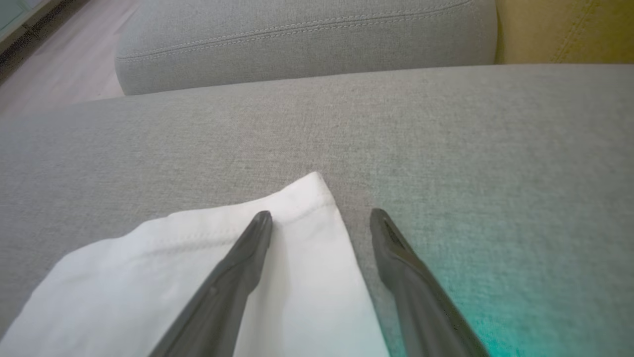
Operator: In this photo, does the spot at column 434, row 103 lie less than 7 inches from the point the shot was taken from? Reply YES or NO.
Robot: YES
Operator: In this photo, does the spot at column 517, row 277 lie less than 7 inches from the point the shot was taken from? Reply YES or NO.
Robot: YES
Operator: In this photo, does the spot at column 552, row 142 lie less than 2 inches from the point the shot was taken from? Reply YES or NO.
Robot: NO
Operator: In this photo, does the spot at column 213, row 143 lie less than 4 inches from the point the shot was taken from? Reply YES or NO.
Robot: NO
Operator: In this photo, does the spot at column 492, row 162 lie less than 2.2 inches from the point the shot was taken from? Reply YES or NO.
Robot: NO
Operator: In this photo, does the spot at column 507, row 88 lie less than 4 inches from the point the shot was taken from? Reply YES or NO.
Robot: NO
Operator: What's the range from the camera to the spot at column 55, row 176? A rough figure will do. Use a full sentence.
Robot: The camera sees the spot at column 55, row 176 at a depth of 7 inches.
